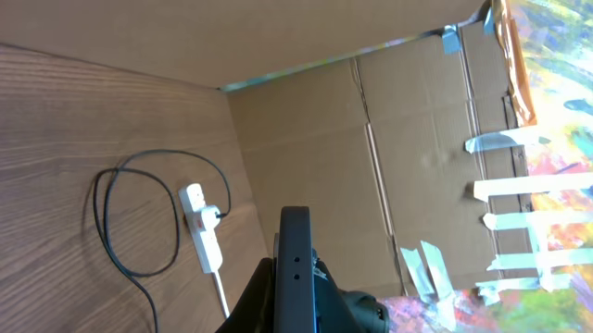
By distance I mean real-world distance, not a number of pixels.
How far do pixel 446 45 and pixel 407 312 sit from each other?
865 millimetres

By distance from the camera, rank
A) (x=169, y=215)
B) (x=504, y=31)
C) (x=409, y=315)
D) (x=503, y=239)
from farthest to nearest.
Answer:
1. (x=409, y=315)
2. (x=503, y=239)
3. (x=504, y=31)
4. (x=169, y=215)

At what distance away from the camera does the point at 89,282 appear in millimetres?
425

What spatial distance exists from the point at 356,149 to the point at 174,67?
57.5 cm

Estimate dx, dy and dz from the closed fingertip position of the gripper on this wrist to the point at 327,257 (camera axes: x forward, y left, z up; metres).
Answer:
(0.939, -0.105, -0.279)

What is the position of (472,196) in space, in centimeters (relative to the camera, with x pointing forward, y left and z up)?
(92.3, -53.9, -9.2)

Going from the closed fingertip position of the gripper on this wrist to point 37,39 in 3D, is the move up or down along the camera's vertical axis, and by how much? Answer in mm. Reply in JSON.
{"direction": "up", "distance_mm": 203}

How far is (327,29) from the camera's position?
0.663 m

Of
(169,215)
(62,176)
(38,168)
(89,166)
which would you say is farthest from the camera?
(169,215)

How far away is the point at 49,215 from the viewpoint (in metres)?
0.392

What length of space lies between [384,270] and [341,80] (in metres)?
0.641

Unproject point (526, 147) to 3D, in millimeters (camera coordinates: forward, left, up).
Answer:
(880, -677, 57)

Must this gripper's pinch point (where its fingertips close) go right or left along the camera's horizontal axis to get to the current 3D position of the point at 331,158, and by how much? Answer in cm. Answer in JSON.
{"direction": "right", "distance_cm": 11.1}

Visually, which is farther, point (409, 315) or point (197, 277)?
point (409, 315)

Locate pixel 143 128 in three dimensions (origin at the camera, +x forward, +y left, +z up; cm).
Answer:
(60.0, 30.9, 7.8)

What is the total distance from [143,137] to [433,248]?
890 millimetres

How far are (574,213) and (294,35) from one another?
0.955 metres

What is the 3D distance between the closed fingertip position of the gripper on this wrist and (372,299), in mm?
267

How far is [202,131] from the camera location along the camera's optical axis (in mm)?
822

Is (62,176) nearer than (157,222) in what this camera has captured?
Yes

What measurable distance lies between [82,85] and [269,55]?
1.335 ft

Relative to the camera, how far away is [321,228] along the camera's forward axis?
102.4 cm

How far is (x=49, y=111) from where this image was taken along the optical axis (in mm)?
422

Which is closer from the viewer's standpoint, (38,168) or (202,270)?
(38,168)

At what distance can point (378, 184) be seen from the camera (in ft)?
3.175

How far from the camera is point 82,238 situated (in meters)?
0.430

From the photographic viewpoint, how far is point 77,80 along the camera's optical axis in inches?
18.80
